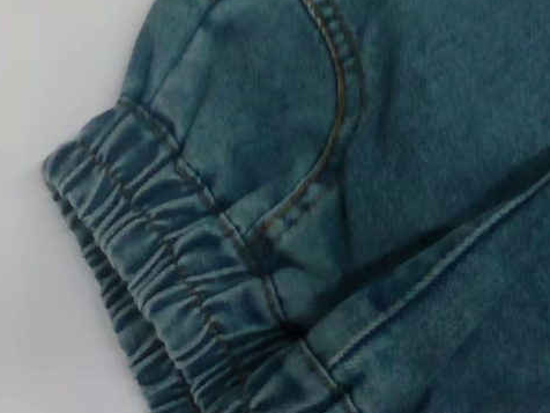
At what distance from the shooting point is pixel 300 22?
0.856 feet

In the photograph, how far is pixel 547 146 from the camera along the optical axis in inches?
9.86

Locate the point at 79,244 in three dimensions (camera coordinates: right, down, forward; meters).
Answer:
(-0.072, 0.014, 0.260)

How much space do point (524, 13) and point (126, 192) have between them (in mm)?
156

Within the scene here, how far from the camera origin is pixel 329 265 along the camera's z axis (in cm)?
24.7

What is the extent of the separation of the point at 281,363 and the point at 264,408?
1.5cm

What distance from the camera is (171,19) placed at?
0.262 m

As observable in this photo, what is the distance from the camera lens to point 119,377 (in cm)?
25.4

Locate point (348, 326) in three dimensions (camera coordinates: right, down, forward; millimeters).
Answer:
(24, 40, 234)

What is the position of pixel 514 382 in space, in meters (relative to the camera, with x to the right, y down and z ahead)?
(0.078, 0.057, 0.230)

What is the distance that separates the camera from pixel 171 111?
0.256 metres

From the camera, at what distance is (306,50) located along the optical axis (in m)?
0.261

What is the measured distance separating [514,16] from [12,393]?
0.747 feet

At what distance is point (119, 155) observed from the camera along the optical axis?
0.253 m

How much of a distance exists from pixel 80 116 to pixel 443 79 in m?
0.136

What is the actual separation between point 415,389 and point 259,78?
0.122m

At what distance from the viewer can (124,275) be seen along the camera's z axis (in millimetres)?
242

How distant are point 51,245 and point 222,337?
0.257ft
